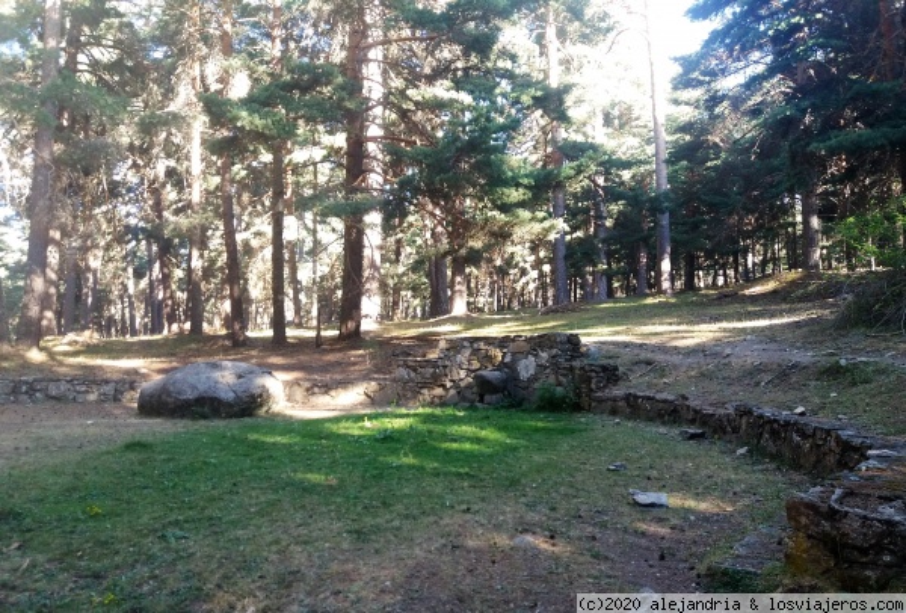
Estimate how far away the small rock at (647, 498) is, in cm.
519.9
